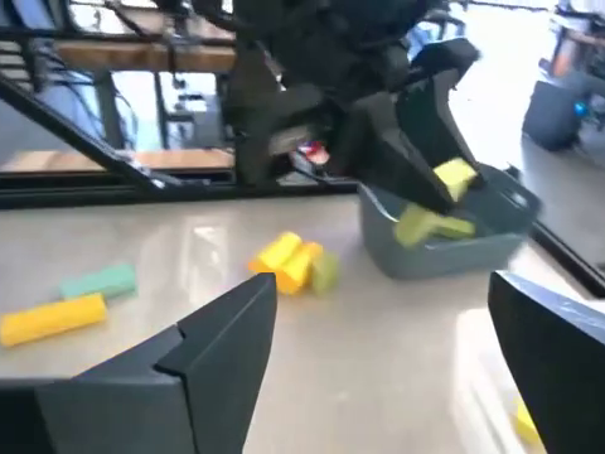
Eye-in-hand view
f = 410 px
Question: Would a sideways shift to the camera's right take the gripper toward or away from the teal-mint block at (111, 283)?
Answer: Away from.

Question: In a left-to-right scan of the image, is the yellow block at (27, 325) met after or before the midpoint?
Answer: Before.

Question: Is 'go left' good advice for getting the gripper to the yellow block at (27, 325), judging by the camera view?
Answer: Yes.

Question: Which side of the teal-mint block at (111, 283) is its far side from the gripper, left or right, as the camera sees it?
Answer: Left.

